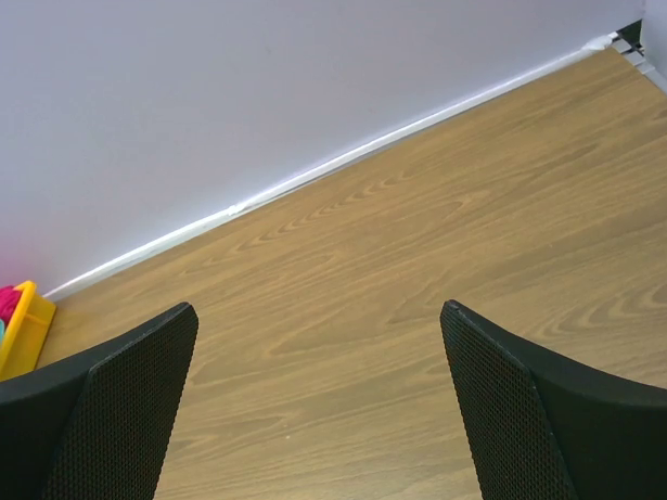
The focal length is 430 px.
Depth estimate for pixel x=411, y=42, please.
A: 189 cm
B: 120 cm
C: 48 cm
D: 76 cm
C: 48 cm
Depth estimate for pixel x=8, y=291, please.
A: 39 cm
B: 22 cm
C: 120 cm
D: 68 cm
D: 68 cm
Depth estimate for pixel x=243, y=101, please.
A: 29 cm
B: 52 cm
B: 52 cm
